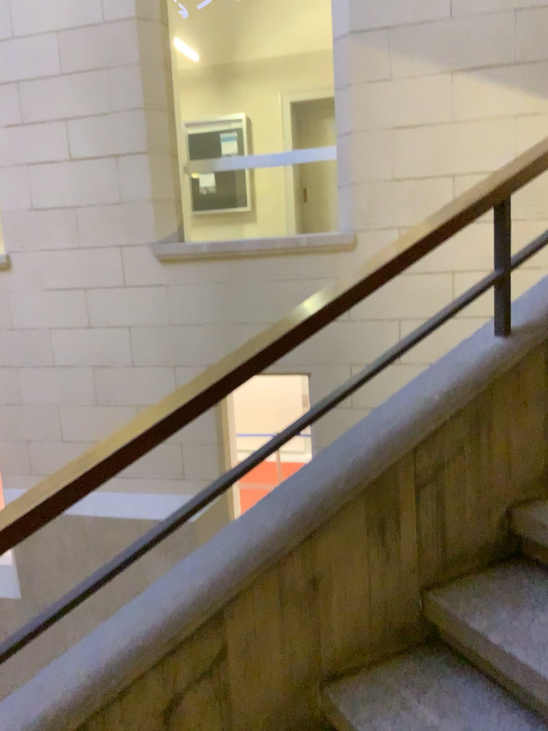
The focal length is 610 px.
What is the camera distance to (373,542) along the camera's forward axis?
61.1 inches

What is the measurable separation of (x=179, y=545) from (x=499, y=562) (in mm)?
907

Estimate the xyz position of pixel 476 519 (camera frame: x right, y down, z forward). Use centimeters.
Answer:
(57, 45, 171)

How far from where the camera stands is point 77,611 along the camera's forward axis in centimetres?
150

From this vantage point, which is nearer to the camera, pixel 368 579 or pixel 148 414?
pixel 148 414

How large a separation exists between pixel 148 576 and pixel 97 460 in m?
0.44

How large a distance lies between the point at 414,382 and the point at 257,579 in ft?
2.38

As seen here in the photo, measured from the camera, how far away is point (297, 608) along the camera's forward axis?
1.47 metres

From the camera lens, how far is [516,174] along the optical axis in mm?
1703

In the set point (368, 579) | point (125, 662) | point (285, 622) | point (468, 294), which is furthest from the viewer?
point (468, 294)

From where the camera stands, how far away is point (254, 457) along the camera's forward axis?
1.45m

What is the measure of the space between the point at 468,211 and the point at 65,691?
152 cm

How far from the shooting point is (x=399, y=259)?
157cm

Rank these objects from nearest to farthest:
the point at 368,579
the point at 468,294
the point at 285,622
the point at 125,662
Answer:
the point at 125,662, the point at 285,622, the point at 368,579, the point at 468,294

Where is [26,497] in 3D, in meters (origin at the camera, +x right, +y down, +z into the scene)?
(-0.49, 0.28, 1.21)

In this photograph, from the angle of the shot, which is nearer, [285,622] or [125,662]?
[125,662]

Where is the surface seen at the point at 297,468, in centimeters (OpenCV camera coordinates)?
(7, 31, 172)

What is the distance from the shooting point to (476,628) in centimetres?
145

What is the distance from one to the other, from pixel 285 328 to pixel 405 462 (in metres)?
0.47

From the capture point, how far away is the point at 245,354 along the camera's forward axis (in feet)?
4.67

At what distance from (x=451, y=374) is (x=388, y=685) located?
0.82 metres

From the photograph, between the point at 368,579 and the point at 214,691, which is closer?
the point at 214,691

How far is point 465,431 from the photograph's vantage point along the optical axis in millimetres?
1650
